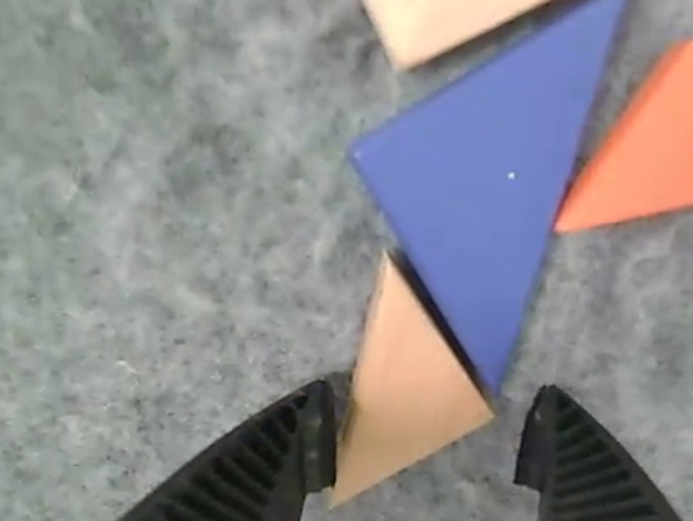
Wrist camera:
The camera sees point (669, 497) at a depth of 5in.
The actual distance between point (245, 35) and the dark blue triangle near (503, 203) is close to 2in.
The z-distance from the camera to the dark blue triangle near (503, 203) is 4in.
The tan triangle near (402, 387) appears at a camera distance of 4in.
From the viewpoint of this photo, point (245, 35) is 4in away.
The 3D distance between point (64, 160) and point (20, 308) comes to 1in.
Point (236, 409) sits 5in from the camera.
The camera is separated from point (46, 215) by 4in.
